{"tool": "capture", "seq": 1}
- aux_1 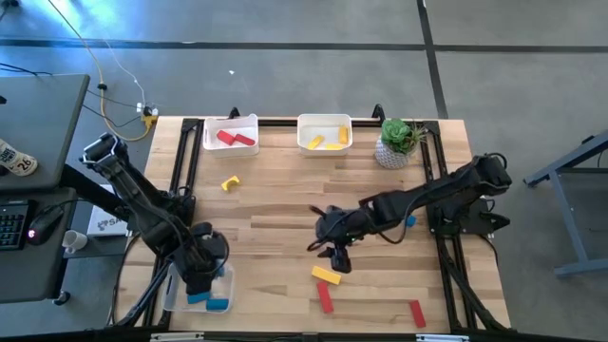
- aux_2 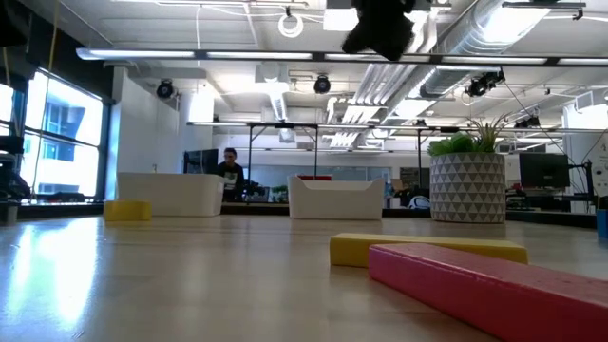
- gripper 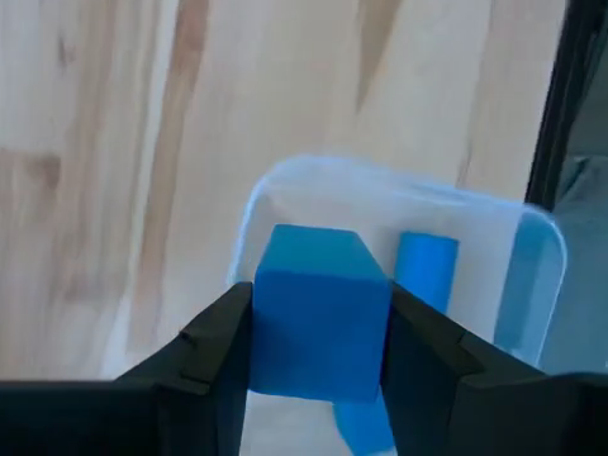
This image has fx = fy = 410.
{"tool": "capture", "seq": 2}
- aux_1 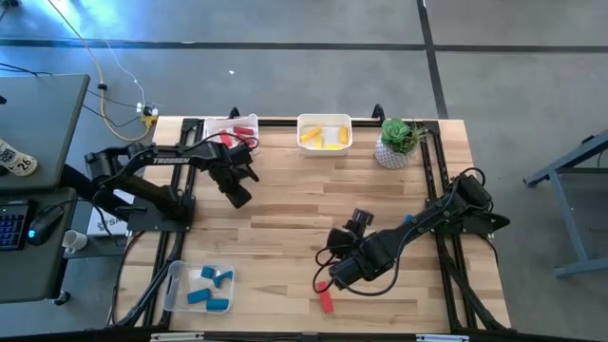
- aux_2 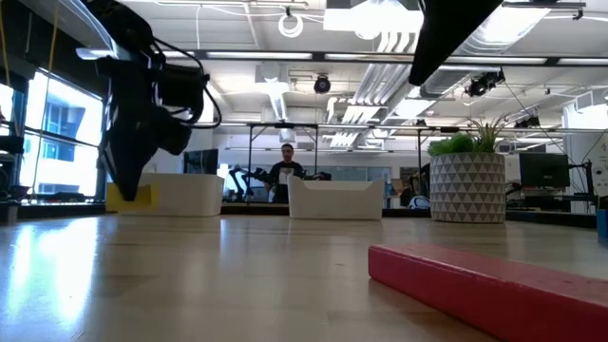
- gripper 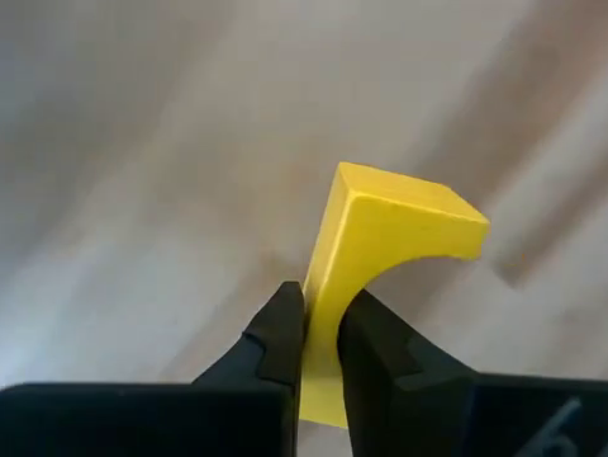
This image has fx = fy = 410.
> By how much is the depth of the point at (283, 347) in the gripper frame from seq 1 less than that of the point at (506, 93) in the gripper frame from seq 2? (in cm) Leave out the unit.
5.1
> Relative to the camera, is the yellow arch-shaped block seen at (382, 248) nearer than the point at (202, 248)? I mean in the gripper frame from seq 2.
Yep
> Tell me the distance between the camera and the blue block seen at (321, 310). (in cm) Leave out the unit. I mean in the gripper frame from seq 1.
8.8
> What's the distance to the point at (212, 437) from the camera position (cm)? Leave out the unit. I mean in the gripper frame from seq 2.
3.6
